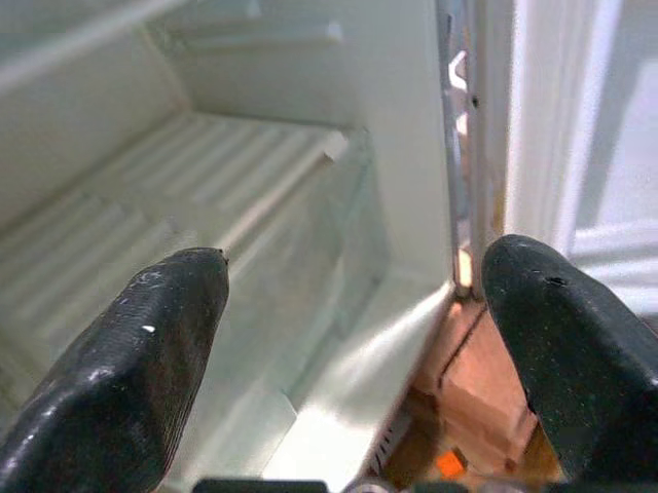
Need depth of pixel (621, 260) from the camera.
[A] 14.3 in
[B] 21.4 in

A

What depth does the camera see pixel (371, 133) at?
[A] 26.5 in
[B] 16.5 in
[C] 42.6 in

B

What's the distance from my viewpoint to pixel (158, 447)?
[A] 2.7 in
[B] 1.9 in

A

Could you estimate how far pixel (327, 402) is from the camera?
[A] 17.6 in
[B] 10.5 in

A

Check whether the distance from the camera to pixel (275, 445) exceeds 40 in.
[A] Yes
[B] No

B

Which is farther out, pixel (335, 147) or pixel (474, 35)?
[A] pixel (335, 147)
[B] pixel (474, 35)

A

